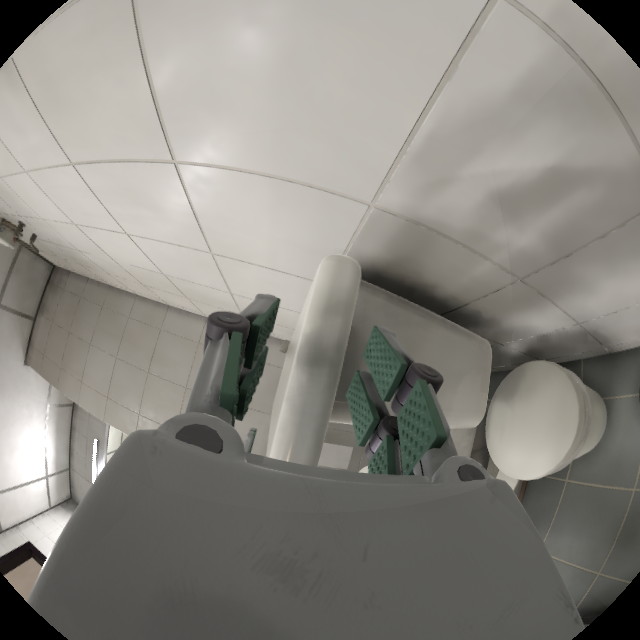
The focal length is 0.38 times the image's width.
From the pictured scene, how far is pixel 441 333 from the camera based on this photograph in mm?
309

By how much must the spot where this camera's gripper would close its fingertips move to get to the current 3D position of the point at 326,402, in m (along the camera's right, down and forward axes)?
(0.007, 0.032, 0.031)

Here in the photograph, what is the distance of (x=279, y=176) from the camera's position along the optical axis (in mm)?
188

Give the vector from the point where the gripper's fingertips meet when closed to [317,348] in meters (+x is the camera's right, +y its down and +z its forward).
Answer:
(0.000, -0.004, 0.037)

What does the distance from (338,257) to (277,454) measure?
0.494 ft

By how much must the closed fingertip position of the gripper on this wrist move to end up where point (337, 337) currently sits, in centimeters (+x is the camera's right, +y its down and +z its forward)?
(1.4, -1.1, 4.2)

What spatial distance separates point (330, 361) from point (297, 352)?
0.080 ft

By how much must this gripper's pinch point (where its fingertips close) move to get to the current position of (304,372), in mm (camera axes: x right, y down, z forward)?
(-8, 11, 33)

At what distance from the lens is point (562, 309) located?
0.232 meters

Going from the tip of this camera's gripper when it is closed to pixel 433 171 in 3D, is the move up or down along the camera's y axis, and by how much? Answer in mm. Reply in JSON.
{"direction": "up", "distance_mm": 131}

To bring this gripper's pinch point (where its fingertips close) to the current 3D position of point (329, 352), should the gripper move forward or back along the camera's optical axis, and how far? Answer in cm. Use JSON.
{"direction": "forward", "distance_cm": 3.8}

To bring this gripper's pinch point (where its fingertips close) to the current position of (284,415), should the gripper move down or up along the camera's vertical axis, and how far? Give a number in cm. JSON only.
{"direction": "down", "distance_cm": 4.1}

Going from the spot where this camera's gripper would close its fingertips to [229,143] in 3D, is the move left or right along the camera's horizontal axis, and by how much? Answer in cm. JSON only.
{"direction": "left", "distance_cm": 7.2}

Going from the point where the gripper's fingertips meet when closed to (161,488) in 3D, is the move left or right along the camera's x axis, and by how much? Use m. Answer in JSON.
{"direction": "left", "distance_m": 0.018}

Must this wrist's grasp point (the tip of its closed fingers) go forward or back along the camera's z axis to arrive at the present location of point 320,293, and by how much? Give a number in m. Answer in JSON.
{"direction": "forward", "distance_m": 0.050}

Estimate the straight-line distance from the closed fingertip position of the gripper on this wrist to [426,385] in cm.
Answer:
6.1

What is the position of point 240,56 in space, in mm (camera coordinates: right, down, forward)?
(-48, -159, 80)

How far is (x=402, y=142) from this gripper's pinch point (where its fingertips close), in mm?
153

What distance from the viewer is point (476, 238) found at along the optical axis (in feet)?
0.627

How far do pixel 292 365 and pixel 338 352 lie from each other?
0.034 metres
